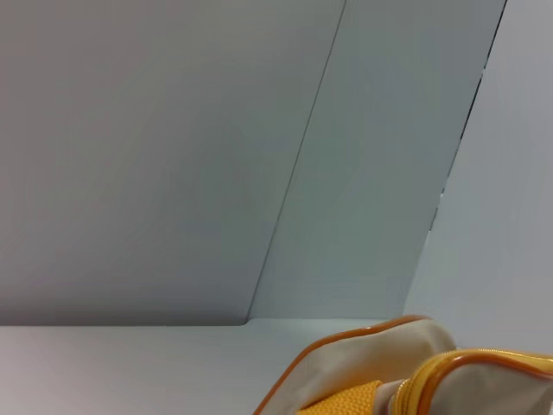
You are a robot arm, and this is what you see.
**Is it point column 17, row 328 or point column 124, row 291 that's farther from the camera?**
It's point column 124, row 291.

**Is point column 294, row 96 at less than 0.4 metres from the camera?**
no

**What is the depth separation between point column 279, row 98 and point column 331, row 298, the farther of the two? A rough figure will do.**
0.18 metres farther.

